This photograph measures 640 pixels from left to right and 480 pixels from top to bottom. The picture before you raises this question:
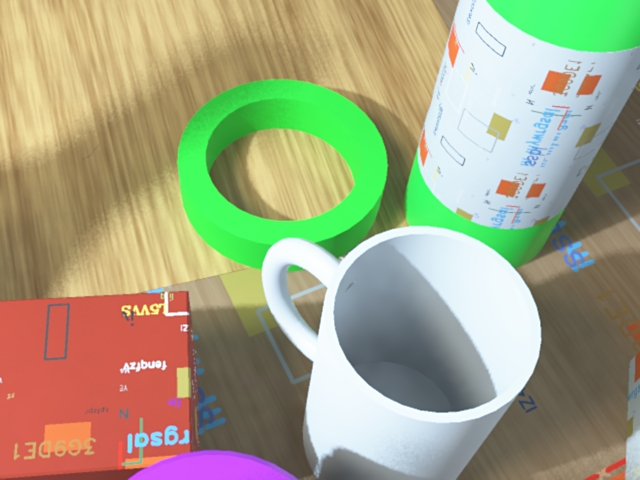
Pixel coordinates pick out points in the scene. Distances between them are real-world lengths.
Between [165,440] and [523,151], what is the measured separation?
6.89 inches

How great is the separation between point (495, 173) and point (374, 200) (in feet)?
0.23

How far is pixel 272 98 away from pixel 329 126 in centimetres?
3.3

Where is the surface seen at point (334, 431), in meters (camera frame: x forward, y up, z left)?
(0.296, -0.068, -0.005)

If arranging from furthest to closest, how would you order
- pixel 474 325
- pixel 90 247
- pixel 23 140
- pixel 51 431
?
pixel 23 140 > pixel 90 247 > pixel 474 325 > pixel 51 431

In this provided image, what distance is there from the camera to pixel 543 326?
1.305 feet

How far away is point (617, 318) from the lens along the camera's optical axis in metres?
0.40

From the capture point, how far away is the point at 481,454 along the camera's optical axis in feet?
1.19

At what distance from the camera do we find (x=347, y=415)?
0.907 feet

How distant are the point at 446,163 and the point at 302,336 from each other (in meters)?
0.10

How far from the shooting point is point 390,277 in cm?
31.1

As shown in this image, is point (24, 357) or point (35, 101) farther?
point (35, 101)

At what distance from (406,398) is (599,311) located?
0.360 ft

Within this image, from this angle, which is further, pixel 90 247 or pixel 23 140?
pixel 23 140

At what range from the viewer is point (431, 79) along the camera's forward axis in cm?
47.8

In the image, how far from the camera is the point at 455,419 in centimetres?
25.2

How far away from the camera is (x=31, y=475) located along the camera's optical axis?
27.2 cm

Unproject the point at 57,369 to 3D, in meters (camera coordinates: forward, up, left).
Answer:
(0.291, -0.045, 0.092)

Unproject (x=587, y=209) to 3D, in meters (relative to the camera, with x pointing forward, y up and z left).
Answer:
(0.437, 0.016, -0.140)

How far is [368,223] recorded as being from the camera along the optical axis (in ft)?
1.34

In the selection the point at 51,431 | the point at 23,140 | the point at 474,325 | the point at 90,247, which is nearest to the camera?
the point at 51,431

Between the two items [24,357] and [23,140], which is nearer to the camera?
[24,357]

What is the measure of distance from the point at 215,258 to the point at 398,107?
0.14 metres
